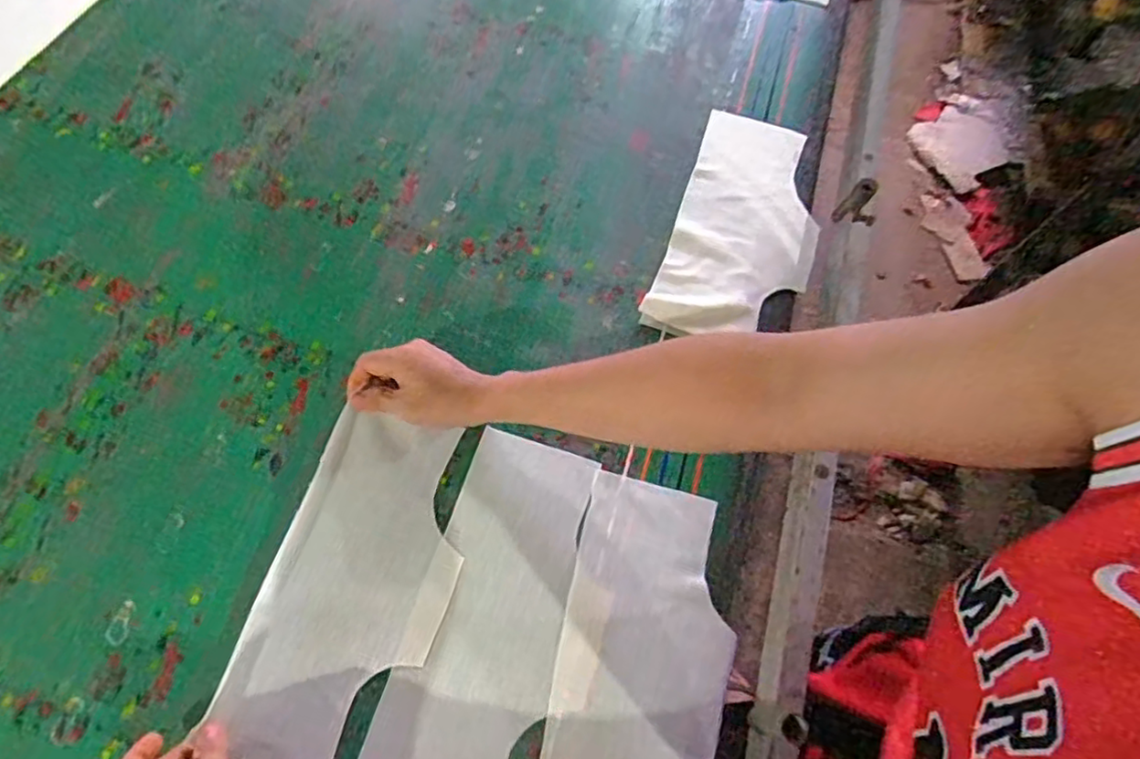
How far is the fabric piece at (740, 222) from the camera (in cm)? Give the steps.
Endpoints: (755, 119), (674, 336)
Real size: about 24.1 cm
Size in the image = sqrt((755 - 674)^2 + (336 - 119)^2) = 232 px
Focal length: about 650 px
Depth = focal length * real size / size in the image = 650 * 24.1 / 232 = 67.5 cm
